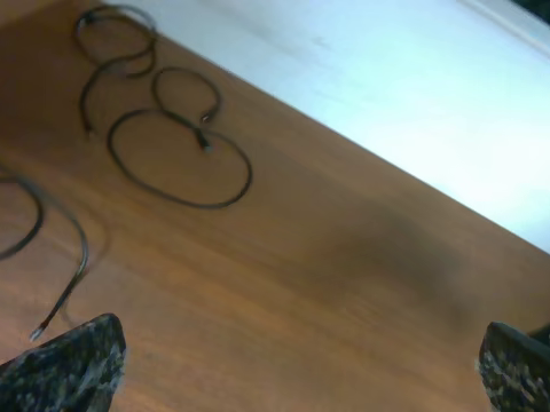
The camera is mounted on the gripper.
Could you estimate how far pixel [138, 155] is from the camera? That's 65.1 cm.
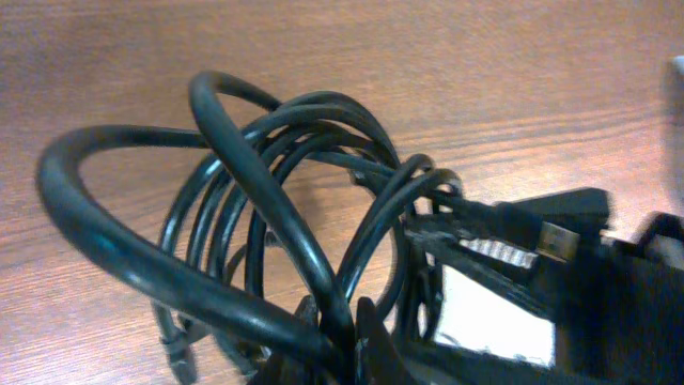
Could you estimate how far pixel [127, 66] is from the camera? That's 25.6 cm.
